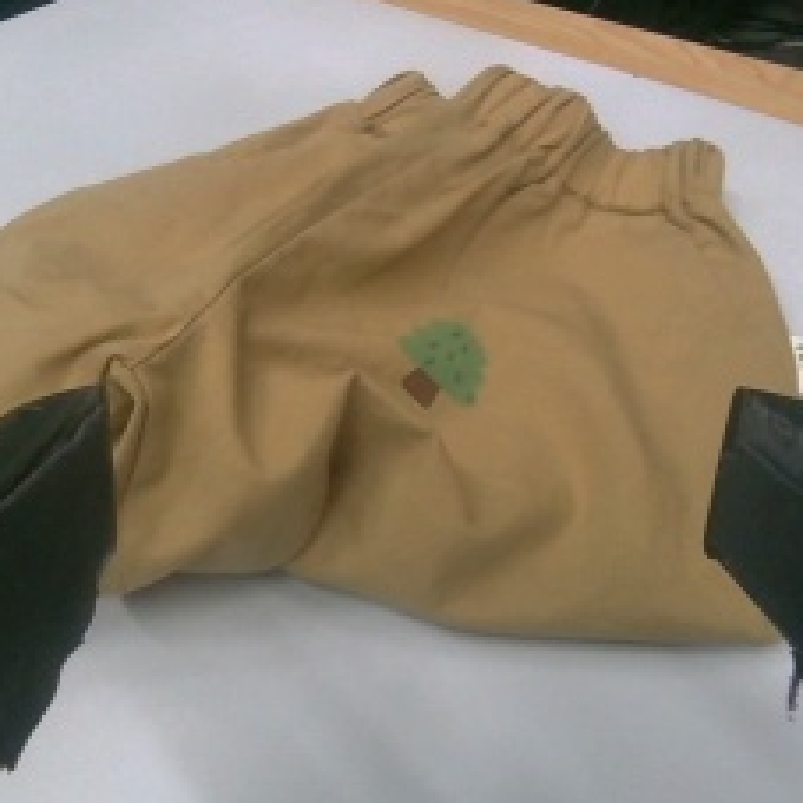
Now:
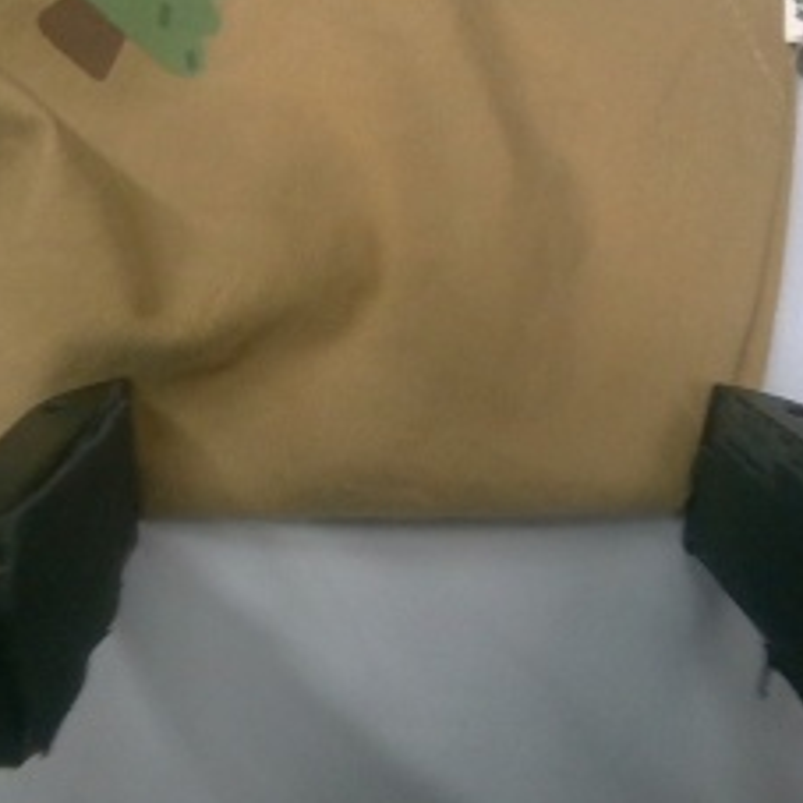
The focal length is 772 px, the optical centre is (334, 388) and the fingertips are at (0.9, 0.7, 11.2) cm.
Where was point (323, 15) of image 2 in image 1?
[531, 382]
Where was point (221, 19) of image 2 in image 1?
[484, 379]
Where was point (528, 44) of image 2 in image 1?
[646, 397]
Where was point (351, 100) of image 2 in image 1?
[556, 423]
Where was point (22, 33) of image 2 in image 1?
[396, 387]
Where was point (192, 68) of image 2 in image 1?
[470, 403]
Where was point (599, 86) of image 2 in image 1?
[688, 421]
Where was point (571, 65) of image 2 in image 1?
[675, 408]
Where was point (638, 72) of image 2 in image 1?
[710, 413]
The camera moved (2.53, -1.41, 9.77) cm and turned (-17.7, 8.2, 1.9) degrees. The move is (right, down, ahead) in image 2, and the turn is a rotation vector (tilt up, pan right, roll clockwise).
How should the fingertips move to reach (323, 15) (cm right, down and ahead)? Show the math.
Same point in image 1: (531, 382)
Lens distortion: small
With the camera's turn undone = (531, 382) rotated by (17.7, -8.2, -1.9) degrees = (419, 133)
Shift in y = 133 - 15 = 118 px
Pixels from centre = 133 - 388 = -255 px
Depth = (focal length * move down - pixels from centre * move ahead) / shift = (772 * (-1.41) - (-255) * 9.77) / 118 = (-1088.52 - (-2491.35)) / 118 = 1402.83 / 118 = 11.9 cm
Right of the camera = (x - centre x) * depth / focal length = (323 - 334) * 11.9 / 772 = -0.2 cm
Down from the camera = (y - centre y) * depth / focal length = (15 - 388) * 11.9 / 772 = -5.7 cm
Offset = (right, down, depth) - fingertips = (-0.2, -5.7, 11.9) - (0.9, 0.7, 11.2) = (-1.1, -6.4, 0.7) cm
Between the fingers? no
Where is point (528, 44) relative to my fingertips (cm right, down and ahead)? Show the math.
Same point in image 1: (646, 397)
Lens distortion: small
With the camera's turn undone = (646, 397) rotated by (17.7, -8.2, -1.9) degrees = (530, 148)
Shift in y = 148 - 44 = 104 px
Pixels from centre = 148 - 388 = -240 px
Depth = (focal length * move down - pixels from centre * move ahead) / shift = (772 * (-1.41) - (-240) * 9.77) / 104 = (-1088.52 - (-2344.8)) / 104 = 1256.28 / 104 = 12.1 cm
Right of the camera = (x - centre x) * depth / focal length = (528 - 334) * 12.1 / 772 = 3.0 cm
Down from the camera = (y - centre y) * depth / focal length = (44 - 388) * 12.1 / 772 = -5.4 cm
Offset = (right, down, depth) - fingertips = (3.0, -5.4, 12.1) - (0.9, 0.7, 11.2) = (2.1, -6.1, 0.9) cm
Between the fingers? no
